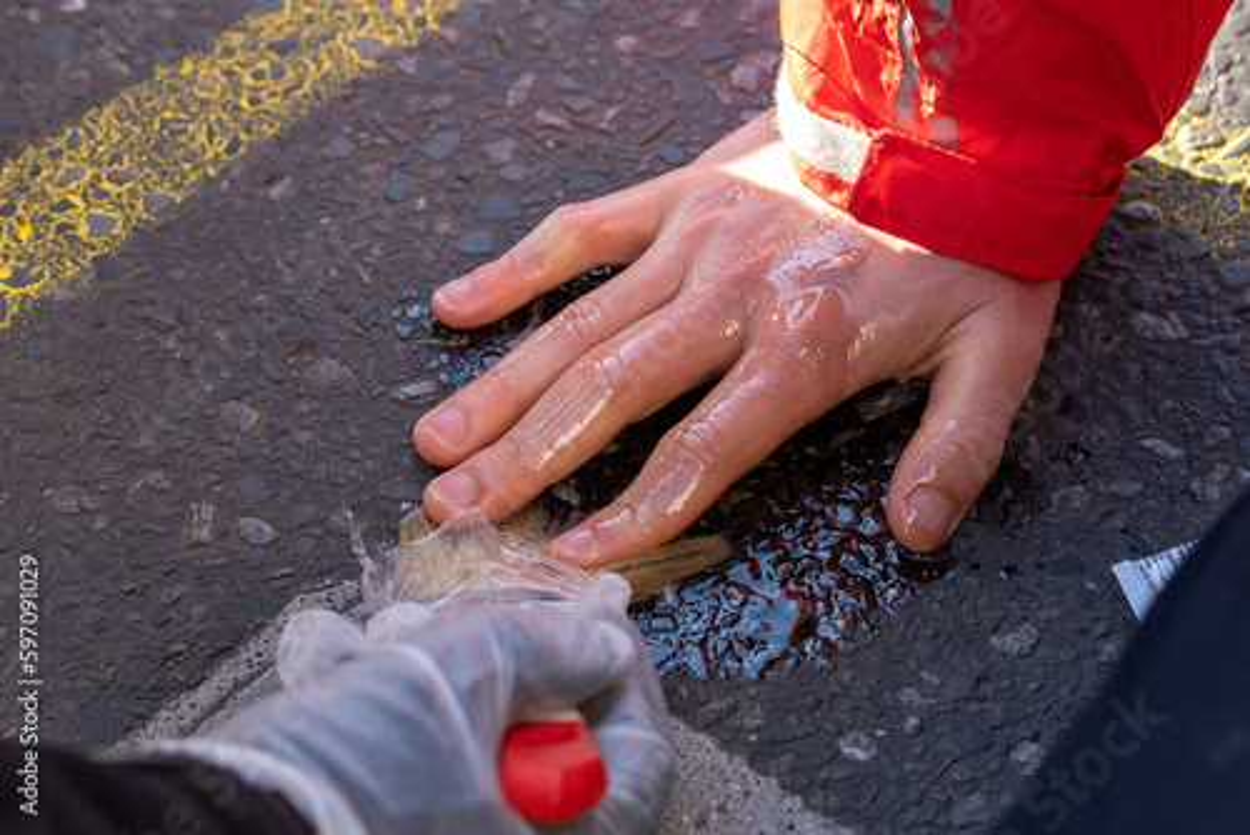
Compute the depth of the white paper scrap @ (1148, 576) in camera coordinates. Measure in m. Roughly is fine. 0.49 meters.
